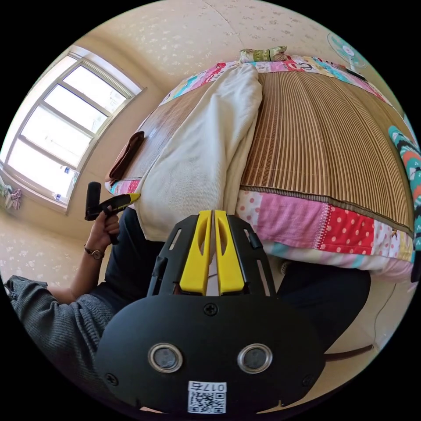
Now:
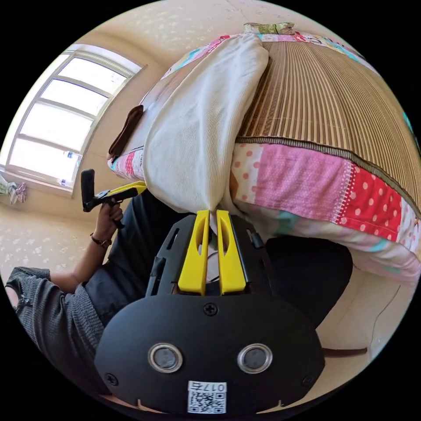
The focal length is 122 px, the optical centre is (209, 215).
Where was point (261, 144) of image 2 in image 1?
[261, 193]
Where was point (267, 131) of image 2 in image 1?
[265, 181]
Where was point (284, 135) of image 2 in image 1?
[278, 186]
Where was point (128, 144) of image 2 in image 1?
[129, 170]
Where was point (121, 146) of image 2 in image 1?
[122, 171]
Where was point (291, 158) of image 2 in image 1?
[283, 205]
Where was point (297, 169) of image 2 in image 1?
[287, 213]
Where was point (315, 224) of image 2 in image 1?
[301, 251]
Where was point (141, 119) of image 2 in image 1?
[142, 147]
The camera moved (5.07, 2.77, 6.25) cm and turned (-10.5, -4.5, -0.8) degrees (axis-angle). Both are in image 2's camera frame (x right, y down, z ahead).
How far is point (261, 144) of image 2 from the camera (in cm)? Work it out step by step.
Same point in image 1: (261, 193)
Lens distortion: too large to triangulate
Depth ≈ 18.4 cm
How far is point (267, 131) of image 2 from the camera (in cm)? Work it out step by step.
Same point in image 1: (265, 181)
Lens distortion: too large to triangulate
Depth ≈ 17.8 cm
